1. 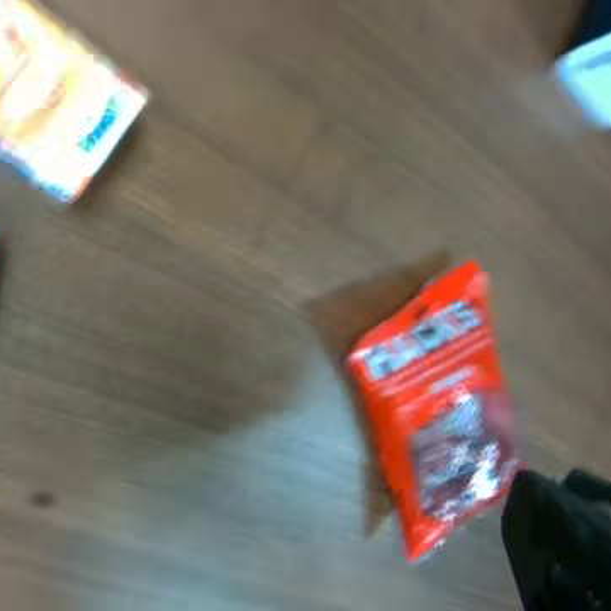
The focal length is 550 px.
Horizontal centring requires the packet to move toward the left.
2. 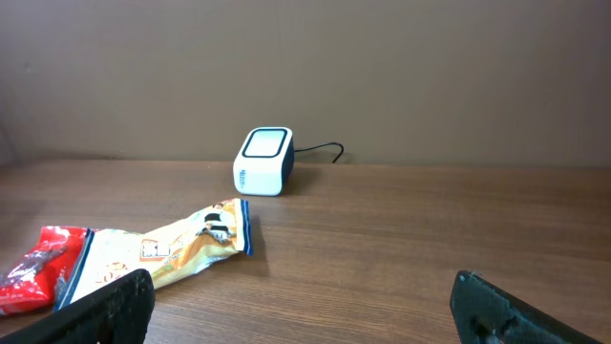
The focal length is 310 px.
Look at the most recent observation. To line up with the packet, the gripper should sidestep left.
